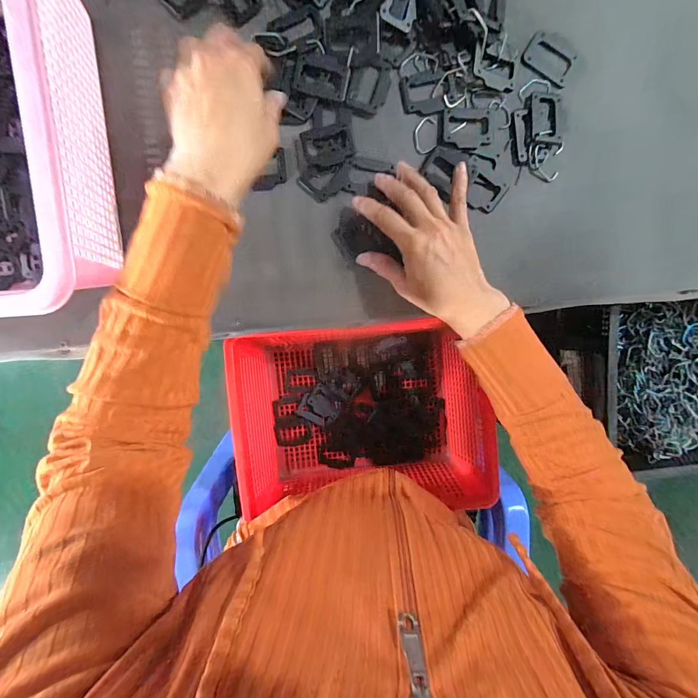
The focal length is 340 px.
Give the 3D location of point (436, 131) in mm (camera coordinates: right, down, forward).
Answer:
(87, -216, 339)

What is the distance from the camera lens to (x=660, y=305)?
1.577 ft

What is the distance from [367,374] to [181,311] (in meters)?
0.301

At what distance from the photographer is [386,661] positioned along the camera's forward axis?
0.165m

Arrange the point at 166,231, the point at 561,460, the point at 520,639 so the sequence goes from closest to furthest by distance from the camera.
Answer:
the point at 520,639
the point at 166,231
the point at 561,460

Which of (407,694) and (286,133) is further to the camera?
(286,133)

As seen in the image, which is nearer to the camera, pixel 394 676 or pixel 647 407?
pixel 394 676

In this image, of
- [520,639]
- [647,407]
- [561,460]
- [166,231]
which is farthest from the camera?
[647,407]

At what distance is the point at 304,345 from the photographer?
19.09 inches

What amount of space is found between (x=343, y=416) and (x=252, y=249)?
264mm

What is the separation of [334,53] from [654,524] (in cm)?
48.8

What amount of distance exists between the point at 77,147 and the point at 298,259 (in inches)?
7.58

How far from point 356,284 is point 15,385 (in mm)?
455

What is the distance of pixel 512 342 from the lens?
0.288 metres

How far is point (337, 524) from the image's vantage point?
25.4 centimetres

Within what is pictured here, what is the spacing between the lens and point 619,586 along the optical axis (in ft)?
0.725

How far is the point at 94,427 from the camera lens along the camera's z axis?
0.227 m

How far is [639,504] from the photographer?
273 mm

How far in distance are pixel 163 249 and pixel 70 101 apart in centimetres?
16.7

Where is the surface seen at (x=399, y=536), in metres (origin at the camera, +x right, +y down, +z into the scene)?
(0.036, 0.133, 0.243)

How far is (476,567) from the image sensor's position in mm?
231

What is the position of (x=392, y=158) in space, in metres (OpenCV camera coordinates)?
(0.043, -0.189, 0.338)

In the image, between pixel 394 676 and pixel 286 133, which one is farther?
pixel 286 133
